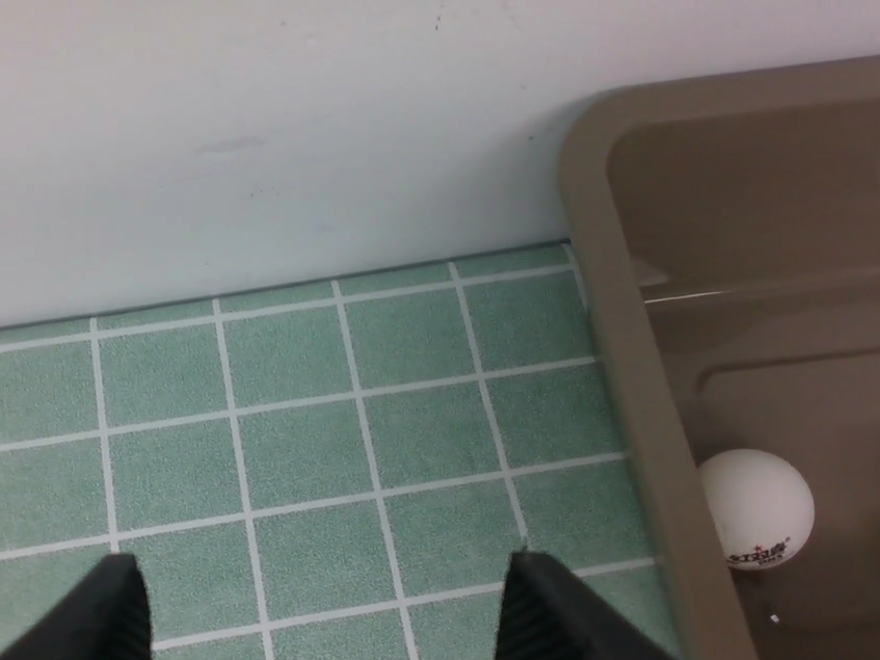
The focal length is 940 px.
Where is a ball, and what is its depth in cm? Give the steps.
Position in the image: (760, 497)
Edge pixels: (743, 449), (780, 563)
Apparent size = √((780 - 743)² + (563 - 449)²) = 120 px
Physical size ≈ 3.9 cm
Distance from the camera = focal length × physical size / apparent size = 940 × 3.9 / 120 = 30.6 cm
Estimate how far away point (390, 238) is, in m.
0.363
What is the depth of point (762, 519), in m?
0.308
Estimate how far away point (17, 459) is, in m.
0.346
